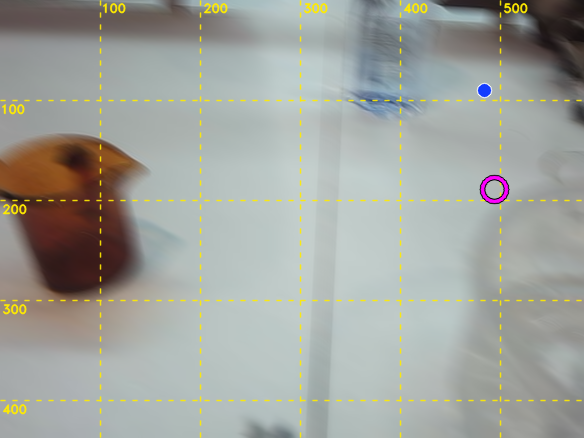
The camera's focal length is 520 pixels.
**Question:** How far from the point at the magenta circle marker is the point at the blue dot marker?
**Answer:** 17.3 cm

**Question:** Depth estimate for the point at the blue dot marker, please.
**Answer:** 49.2 cm

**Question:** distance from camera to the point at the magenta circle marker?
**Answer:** 35.9 cm

